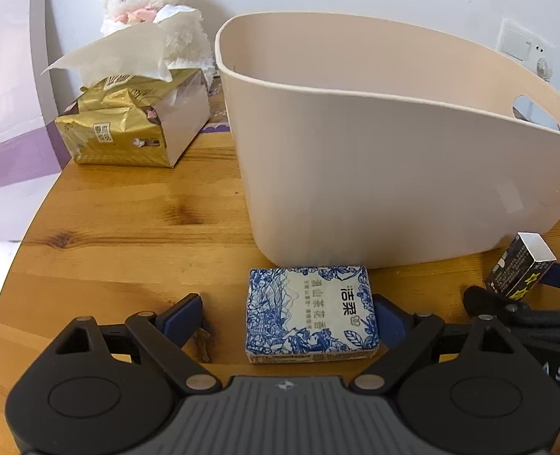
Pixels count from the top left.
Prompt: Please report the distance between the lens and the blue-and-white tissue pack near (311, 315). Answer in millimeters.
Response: The depth is 128 mm.

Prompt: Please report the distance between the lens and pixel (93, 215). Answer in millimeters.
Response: The depth is 205 mm.

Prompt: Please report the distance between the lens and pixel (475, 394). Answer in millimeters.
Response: The depth is 45 mm.

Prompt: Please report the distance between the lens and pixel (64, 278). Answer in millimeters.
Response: The depth is 165 mm.

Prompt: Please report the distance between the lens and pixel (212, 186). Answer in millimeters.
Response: The depth is 223 mm.

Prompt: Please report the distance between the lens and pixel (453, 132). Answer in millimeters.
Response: The depth is 78 mm.

